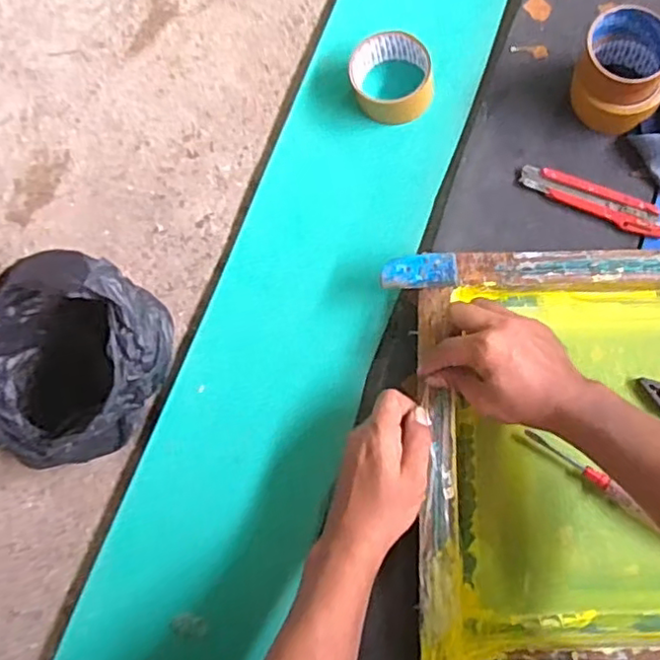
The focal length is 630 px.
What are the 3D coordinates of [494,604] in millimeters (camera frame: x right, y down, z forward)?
(146, 229, 546)

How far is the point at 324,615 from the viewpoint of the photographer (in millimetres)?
462

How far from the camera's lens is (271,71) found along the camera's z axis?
0.70 meters

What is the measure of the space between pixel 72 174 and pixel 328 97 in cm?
28.8

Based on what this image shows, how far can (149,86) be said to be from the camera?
2.384 ft

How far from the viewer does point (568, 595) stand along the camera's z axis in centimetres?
53.5

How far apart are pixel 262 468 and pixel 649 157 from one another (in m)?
0.48

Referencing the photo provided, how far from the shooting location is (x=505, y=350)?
482mm

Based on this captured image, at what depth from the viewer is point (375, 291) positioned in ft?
2.04

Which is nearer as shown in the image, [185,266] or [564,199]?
[564,199]

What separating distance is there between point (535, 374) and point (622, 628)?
231 millimetres

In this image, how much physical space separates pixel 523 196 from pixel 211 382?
0.36m

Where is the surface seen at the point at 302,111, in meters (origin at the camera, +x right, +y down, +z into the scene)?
(-0.023, -0.234, 0.659)

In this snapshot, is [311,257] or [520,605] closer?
[520,605]

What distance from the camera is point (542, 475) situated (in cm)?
55.6

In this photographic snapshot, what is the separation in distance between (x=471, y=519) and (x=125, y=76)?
600 millimetres

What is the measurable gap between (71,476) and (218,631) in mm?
199

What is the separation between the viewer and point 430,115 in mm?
630

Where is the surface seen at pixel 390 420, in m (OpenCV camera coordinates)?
(0.056, 0.071, 0.528)

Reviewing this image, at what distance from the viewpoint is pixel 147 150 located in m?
0.71
